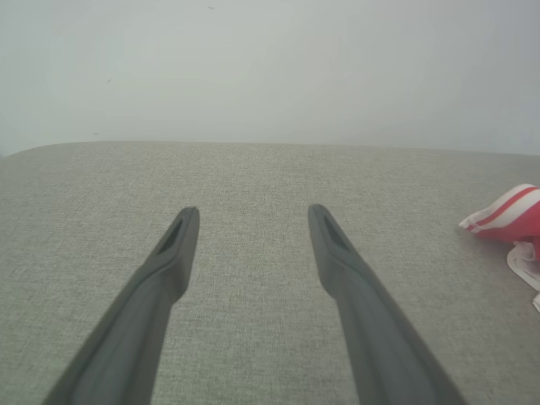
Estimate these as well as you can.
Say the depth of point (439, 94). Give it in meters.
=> 0.516
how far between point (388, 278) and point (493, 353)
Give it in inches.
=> 2.7
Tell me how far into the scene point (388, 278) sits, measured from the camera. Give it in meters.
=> 0.190
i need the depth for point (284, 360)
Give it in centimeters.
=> 14.9
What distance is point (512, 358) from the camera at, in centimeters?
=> 15.0
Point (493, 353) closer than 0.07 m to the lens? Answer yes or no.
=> No.
